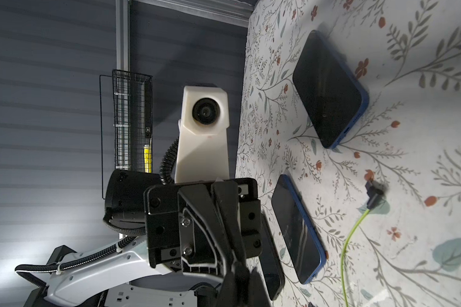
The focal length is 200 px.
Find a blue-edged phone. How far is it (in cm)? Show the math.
Position in the image: (305, 249)
Edge pixels: (278, 178), (315, 275)
Size in pixels = sqrt((315 - 278)^2 + (275 - 178)^2) = 104 px
True size: about 14.4 cm
Distance = focal length * true size / size in pixels = 200 * 14.4 / 104 = 27.7 cm
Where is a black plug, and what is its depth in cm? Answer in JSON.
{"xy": [374, 192], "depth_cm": 17.2}
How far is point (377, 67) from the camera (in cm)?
18.3
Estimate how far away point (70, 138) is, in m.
0.621
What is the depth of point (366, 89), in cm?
19.6
